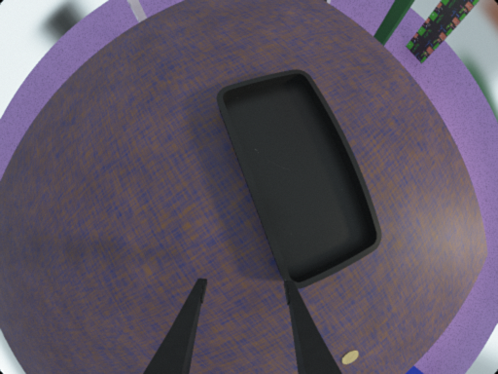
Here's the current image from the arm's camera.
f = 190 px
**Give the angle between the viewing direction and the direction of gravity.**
9 deg

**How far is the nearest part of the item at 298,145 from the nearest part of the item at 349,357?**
14.3 cm

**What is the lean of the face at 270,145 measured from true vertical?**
90 deg

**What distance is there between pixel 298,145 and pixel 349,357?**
29.3 cm

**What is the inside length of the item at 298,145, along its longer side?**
21.4 cm

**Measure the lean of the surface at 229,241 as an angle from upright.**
90 deg

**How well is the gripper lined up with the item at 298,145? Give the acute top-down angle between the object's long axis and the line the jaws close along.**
69 deg

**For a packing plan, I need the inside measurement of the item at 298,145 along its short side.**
10.4 cm

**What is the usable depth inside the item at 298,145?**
1.6 cm

